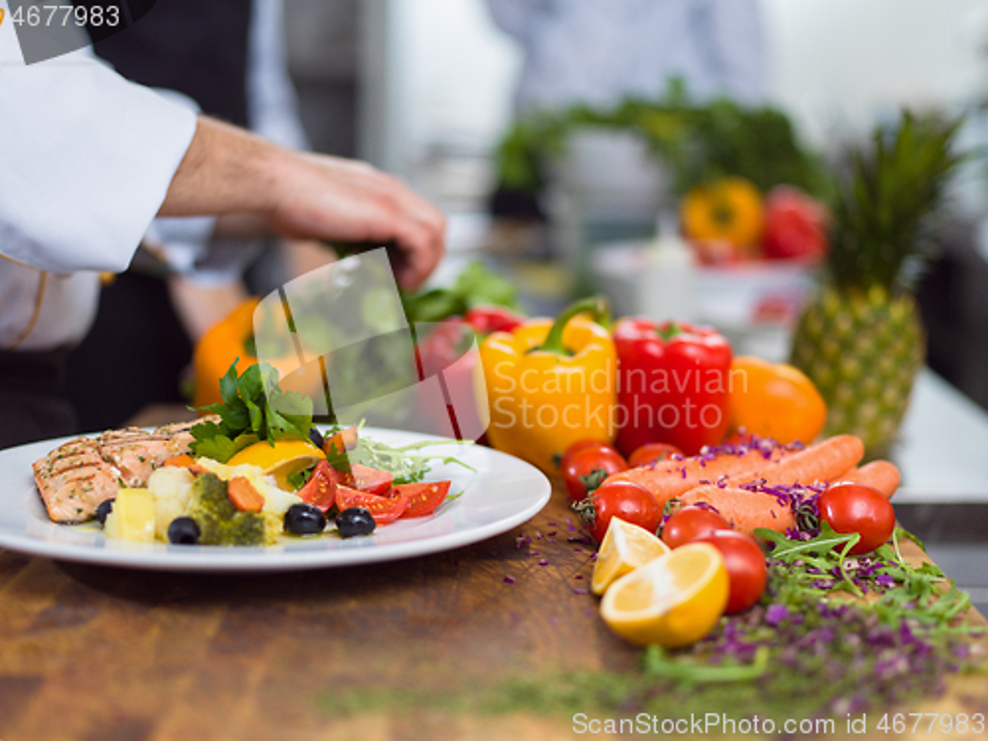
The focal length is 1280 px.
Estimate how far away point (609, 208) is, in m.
1.56
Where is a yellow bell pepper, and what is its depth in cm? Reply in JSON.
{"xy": [552, 384], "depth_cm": 86.9}
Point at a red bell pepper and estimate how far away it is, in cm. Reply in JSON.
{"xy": [670, 386], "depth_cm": 88.1}
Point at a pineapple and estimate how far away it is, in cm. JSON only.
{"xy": [874, 279], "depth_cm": 107.1}
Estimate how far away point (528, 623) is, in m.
0.65
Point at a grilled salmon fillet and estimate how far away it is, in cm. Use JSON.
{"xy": [103, 467], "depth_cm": 70.2}
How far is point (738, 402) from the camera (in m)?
0.91
